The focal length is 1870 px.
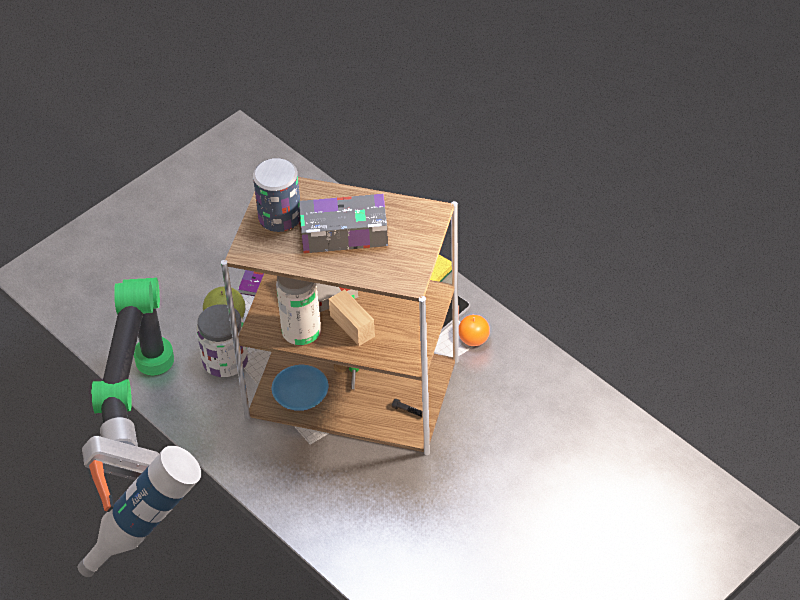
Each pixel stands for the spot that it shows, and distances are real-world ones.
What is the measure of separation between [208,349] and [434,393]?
0.425m

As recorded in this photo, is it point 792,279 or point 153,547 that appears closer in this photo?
point 153,547

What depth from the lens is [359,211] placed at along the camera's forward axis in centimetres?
311.7

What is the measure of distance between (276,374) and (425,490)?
38.0 cm

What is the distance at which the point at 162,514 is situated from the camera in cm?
303.3

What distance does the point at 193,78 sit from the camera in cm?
498.6

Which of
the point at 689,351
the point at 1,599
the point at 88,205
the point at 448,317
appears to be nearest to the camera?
the point at 448,317

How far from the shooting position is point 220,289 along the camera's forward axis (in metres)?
3.557

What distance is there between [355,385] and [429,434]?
0.179 meters

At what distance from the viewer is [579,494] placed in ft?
10.890

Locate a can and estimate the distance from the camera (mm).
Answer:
(277, 195), 3089 mm

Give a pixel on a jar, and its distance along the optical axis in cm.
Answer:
(219, 341), 343.0 cm

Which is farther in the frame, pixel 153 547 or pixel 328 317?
pixel 153 547

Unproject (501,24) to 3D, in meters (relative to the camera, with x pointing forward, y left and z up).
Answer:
(5.090, -0.276, 0.750)

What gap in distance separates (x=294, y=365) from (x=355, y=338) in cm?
25.3

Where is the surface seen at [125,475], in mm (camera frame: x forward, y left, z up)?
(3165, 465, -297)

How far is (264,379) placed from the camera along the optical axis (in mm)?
3494

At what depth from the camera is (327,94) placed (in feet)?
16.179

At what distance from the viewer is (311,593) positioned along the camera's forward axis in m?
3.947
